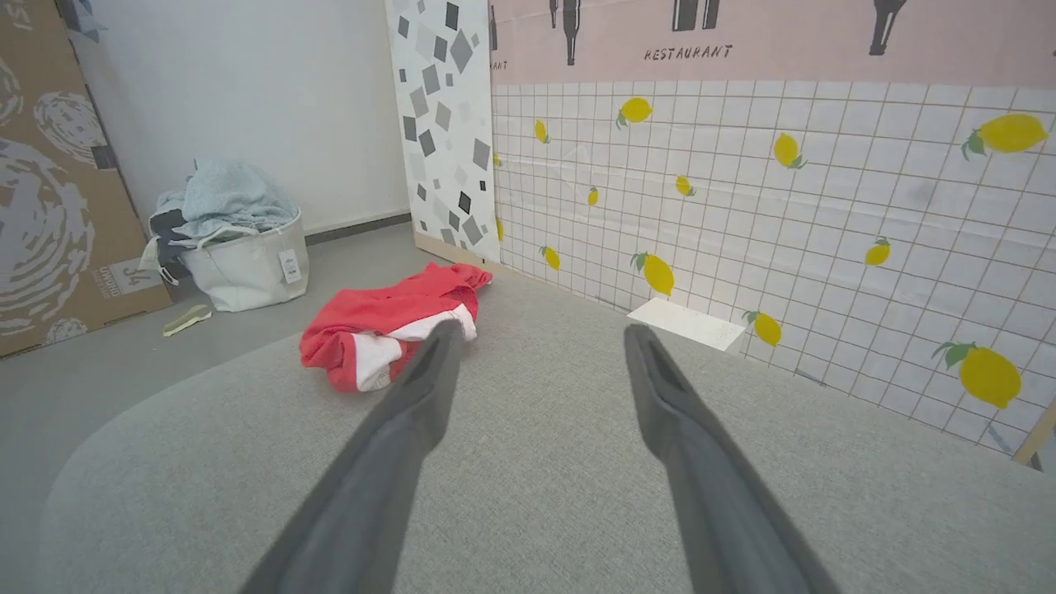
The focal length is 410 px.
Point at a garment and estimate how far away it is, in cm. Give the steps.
Pixel: (383, 326)
Edges: (300, 358), (477, 303)
Size in pixels = sqrt((477 - 300)^2 + (358 - 303)^2) = 185 px
Physical size: about 16.3 cm
Depth = focal length * physical size / size in pixels = 410 * 16.3 / 185 = 36.1 cm
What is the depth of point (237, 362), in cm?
41.3
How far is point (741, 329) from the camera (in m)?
0.873
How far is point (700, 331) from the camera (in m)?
0.866
